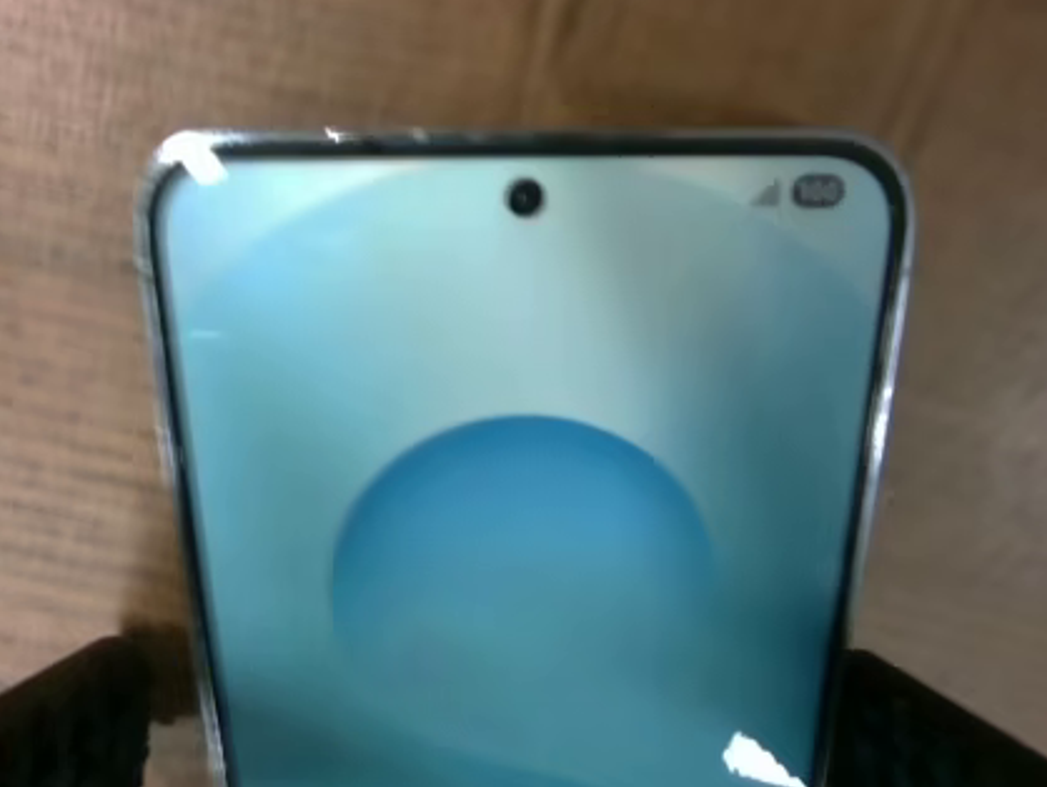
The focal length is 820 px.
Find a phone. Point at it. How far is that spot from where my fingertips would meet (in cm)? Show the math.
Where the fingertips would meet: pixel (487, 686), depth: about 9.5 cm
Phone: pixel (524, 344), depth: about 7.7 cm
Ahead = object depth - fingertip depth = 7.7 - 9.5 = -1.8 cm
Right of the fingertips: about 0.4 cm
Down from the fingertips: about -3.9 cm
Total distance = sqrt(ahead^2 + right^2 + down^2) = sqrt((-1.8)^2 + 0.4^2 + (-3.9)^2) = 4.3 cm
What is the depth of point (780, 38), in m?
0.077
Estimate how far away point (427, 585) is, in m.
0.084
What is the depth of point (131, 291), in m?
0.084
